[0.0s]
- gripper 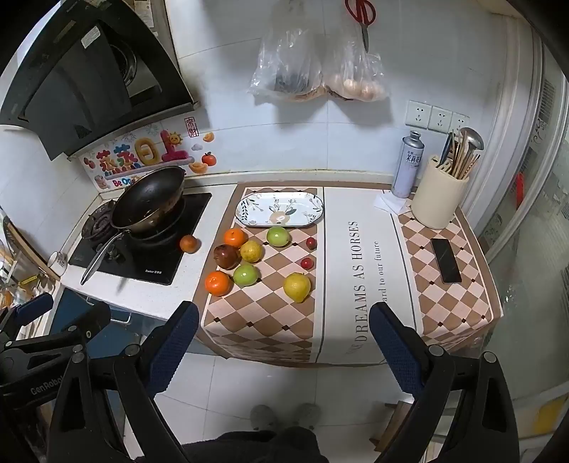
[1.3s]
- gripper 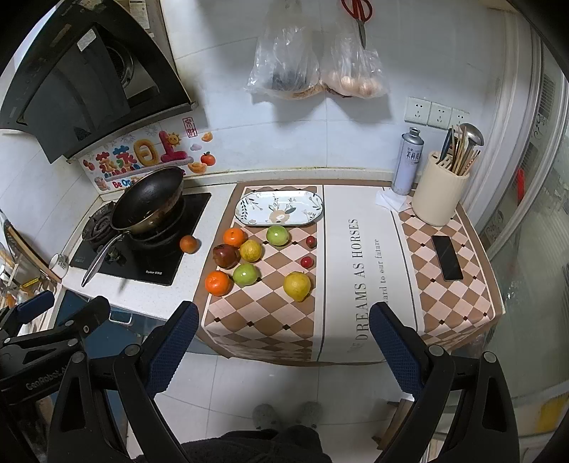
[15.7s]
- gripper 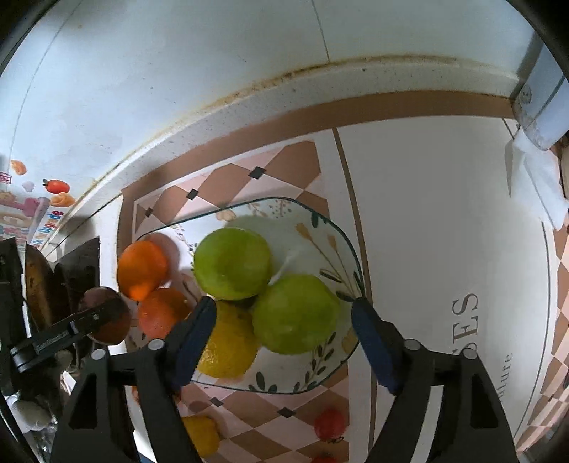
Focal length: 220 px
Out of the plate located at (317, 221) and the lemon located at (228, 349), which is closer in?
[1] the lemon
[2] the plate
[1]

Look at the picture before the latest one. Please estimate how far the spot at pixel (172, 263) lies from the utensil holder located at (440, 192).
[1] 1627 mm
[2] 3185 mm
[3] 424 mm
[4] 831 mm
[4]

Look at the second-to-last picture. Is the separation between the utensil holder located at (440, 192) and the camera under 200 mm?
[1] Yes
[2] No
[2]

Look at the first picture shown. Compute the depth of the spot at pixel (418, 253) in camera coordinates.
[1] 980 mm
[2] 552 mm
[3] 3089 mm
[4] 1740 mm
[2]

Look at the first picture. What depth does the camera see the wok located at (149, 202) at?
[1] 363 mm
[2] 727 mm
[2]

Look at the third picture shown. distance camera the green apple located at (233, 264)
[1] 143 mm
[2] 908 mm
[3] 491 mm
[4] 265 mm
[1]

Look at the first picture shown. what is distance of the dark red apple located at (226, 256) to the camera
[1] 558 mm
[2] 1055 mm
[1]

